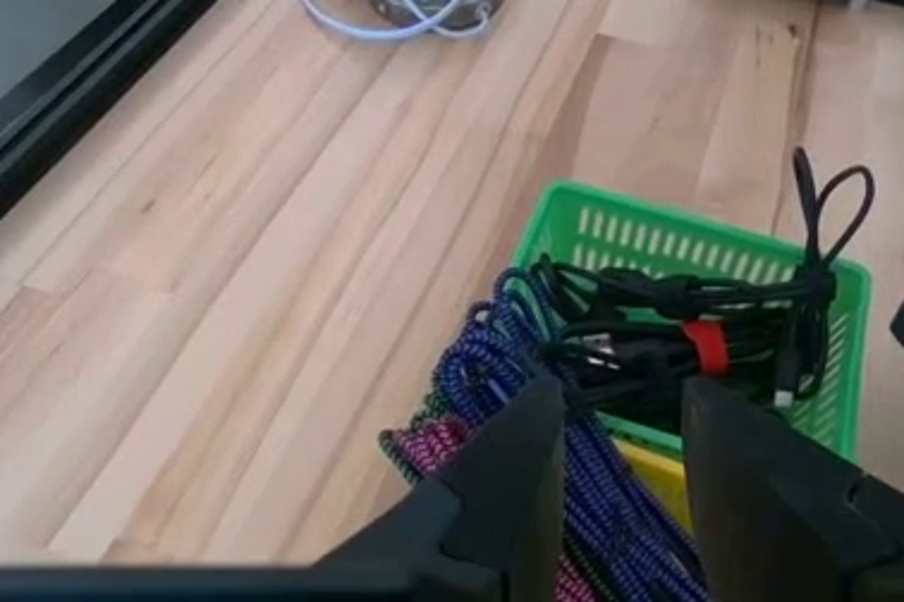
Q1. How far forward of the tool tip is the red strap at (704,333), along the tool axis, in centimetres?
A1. 21.2

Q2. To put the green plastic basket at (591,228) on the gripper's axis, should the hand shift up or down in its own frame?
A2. down

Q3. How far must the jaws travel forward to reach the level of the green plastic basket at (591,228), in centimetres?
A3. 26.3

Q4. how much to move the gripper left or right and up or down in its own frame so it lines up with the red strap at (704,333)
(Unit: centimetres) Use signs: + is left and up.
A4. (-5.2, -7.9)

